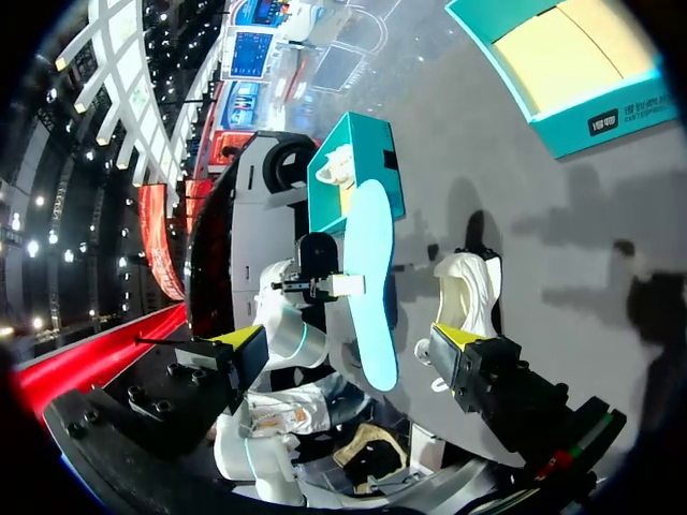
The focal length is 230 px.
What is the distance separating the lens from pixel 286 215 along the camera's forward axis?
109.81 inches

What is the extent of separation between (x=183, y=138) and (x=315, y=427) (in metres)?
8.097

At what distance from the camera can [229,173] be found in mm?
2466

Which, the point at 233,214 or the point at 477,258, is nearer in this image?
the point at 477,258

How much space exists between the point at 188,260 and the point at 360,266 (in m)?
2.662

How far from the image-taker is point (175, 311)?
5.020m

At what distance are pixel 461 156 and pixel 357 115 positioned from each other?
315mm

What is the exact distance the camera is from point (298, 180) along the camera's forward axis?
2944mm

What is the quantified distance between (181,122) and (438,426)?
28.640 ft

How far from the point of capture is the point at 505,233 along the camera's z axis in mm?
330

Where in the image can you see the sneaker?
(467,295)

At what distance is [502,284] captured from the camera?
0.334 m

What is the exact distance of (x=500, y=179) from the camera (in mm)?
328

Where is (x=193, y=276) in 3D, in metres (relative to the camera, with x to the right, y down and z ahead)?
(-1.807, 0.347, 2.212)

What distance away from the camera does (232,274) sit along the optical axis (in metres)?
2.394

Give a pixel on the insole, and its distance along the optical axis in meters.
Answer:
(370, 291), 0.252 meters

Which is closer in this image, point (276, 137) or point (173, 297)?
point (276, 137)

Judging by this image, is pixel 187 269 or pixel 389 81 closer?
pixel 389 81

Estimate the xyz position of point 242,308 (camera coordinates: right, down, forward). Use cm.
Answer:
(-124.2, 72.4, 239.6)
